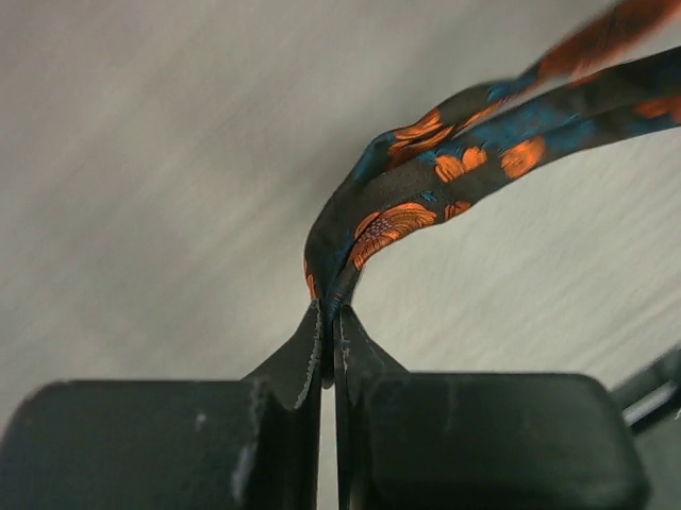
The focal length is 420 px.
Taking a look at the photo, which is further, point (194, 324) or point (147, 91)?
point (194, 324)

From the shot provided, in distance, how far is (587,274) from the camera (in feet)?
0.814

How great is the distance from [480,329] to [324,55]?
185 millimetres

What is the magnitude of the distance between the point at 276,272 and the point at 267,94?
0.103 meters

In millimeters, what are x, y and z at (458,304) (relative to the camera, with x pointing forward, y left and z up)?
(255, -71, -29)

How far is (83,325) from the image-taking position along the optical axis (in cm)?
26.4

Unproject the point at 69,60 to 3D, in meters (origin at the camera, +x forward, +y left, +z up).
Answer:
(0.230, 0.152, 0.110)

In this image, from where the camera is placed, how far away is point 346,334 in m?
0.110

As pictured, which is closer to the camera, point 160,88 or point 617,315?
point 160,88

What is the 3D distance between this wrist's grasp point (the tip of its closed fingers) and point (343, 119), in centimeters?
12.8

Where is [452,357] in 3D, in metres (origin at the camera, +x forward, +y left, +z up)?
(0.262, -0.070, -0.063)

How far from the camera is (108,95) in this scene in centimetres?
23.4

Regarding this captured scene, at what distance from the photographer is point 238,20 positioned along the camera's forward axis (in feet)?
0.735

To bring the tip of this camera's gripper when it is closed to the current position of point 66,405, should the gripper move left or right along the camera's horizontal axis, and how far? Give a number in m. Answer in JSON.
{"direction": "left", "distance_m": 0.018}

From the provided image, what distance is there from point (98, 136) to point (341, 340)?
214 mm

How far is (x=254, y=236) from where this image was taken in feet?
0.818

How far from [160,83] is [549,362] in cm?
28.6

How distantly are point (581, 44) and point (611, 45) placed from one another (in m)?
0.015

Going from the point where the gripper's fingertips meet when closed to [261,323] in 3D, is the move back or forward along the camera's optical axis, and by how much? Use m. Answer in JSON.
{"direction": "forward", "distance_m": 0.112}

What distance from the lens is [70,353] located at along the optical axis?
0.268 meters

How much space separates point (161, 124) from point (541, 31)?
0.705ft

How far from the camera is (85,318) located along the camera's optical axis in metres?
0.263

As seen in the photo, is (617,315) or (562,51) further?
(617,315)

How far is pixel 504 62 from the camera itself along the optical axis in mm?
224

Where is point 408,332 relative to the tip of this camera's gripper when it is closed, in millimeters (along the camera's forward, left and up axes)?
(110, -45, -28)
